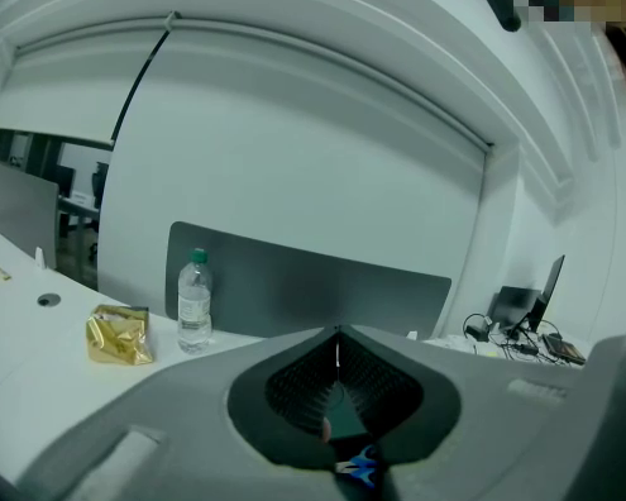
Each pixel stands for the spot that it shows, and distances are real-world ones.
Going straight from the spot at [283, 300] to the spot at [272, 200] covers 37cm.
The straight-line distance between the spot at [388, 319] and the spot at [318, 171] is 56cm.
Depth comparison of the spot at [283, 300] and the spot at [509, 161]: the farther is the spot at [509, 161].
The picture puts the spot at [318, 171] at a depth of 67cm.
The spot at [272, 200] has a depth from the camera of 67cm.
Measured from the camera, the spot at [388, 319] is 53cm away.
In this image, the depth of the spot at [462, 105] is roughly 59cm.
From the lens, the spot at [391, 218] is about 75cm away.
